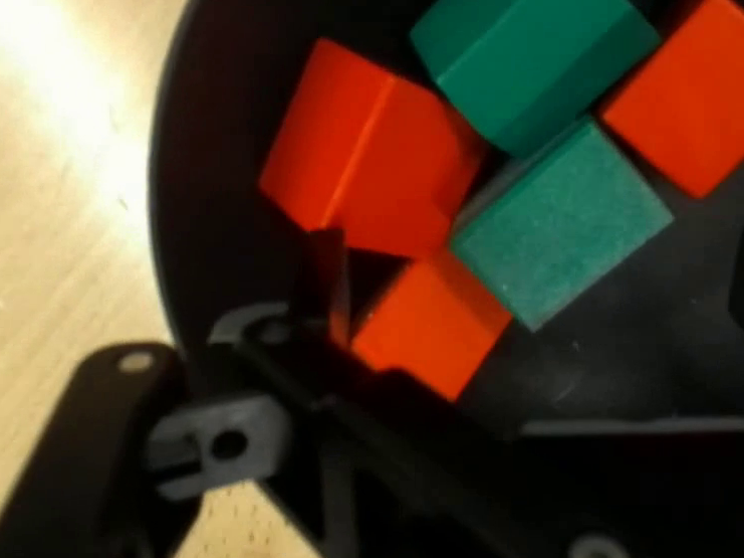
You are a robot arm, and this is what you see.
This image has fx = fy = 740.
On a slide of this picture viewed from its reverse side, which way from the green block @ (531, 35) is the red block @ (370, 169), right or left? right
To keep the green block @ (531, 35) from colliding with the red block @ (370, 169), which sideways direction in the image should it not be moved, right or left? left
